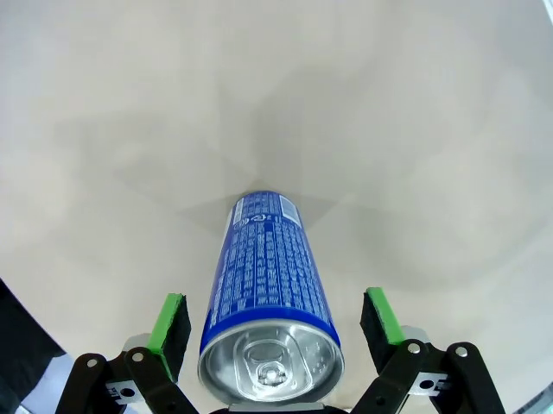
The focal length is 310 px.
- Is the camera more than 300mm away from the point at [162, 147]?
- no
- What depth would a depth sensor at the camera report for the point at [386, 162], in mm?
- About 208mm.
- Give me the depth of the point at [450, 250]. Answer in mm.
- 238mm, roughly.
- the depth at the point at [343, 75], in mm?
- Somewhere near 185mm.
